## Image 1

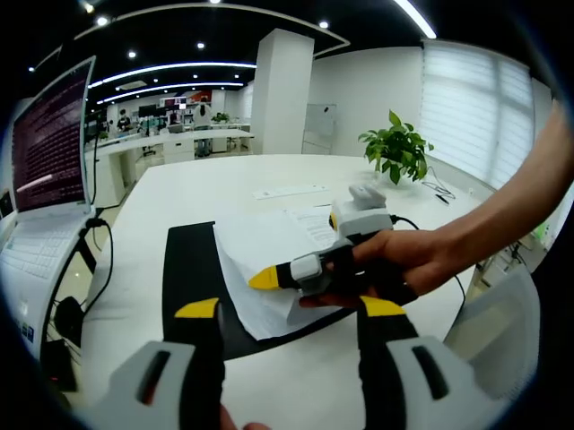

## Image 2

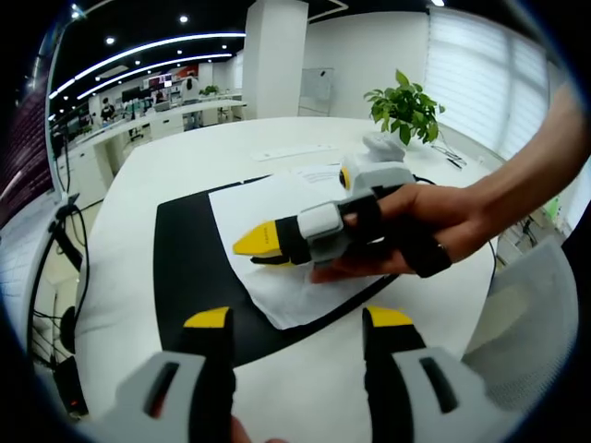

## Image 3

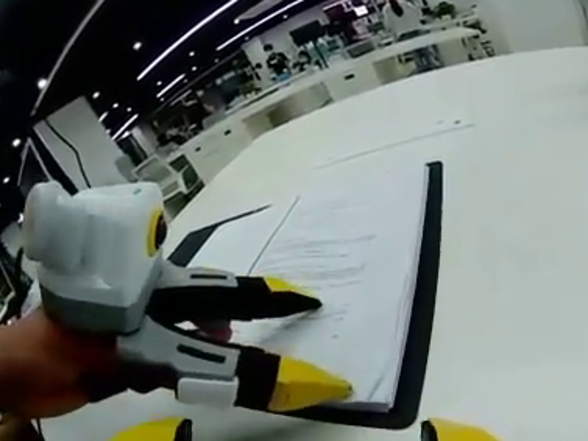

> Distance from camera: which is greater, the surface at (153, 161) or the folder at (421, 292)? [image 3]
The surface at (153, 161)
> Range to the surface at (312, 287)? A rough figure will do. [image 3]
0.3m
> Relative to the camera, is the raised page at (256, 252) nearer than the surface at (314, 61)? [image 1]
Yes
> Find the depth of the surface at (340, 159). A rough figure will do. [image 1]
1.3m
